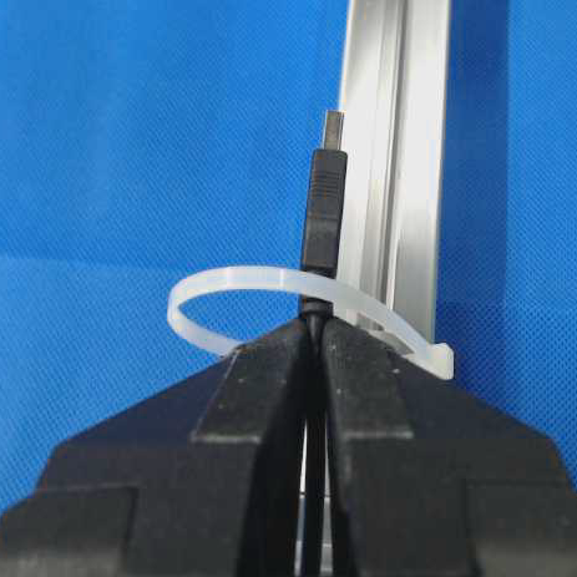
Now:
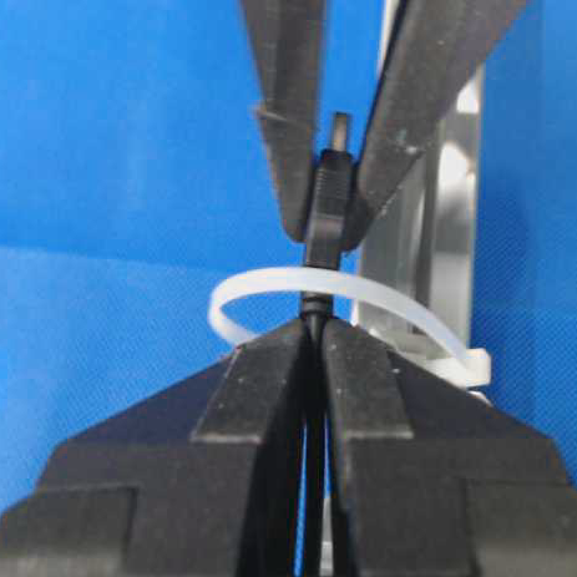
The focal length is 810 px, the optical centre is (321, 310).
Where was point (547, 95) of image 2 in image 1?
[512, 88]
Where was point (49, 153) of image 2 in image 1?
[13, 157]
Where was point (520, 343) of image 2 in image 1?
[488, 337]
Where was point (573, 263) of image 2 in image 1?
[541, 256]
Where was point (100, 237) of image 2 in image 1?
[66, 240]
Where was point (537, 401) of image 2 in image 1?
[506, 395]
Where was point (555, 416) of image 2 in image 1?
[524, 409]
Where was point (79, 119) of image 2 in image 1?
[43, 121]
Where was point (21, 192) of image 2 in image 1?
out of view
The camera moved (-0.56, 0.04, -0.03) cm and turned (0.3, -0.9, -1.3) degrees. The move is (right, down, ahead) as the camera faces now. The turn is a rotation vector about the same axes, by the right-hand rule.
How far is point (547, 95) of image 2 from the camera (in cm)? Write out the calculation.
Match in image 1: (512, 88)
Lens distortion: small
Without the rotation = (512, 88) rotated by (-0.3, 0.9, 1.3) degrees = (530, 96)
Shift in x = 530 − 547 = -17 px
Pixels from centre = 530 − 321 = 209 px
Depth = (focal length × move right − pixels from centre × move ahead) / shift = (810 × (-0.56) − 209 × (-0.03)) / (-17) = (-453.6 − (-6.27)) / (-17) = -447.33 / (-17) = 26.3 cm
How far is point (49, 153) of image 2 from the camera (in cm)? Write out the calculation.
Match in image 1: (13, 157)
Lens distortion: small
Without the rotation = (13, 157) rotated by (-0.3, 0.9, 1.3) degrees = (31, 156)
Shift in x = 31 − 49 = -18 px
Pixels from centre = 31 − 321 = -290 px
Depth = (focal length × move right − pixels from centre × move ahead) / shift = (810 × (-0.56) − (-290) × (-0.03)) / (-18) = (-453.6 − 8.7) / (-18) = -462.3 / (-18) = 25.7 cm
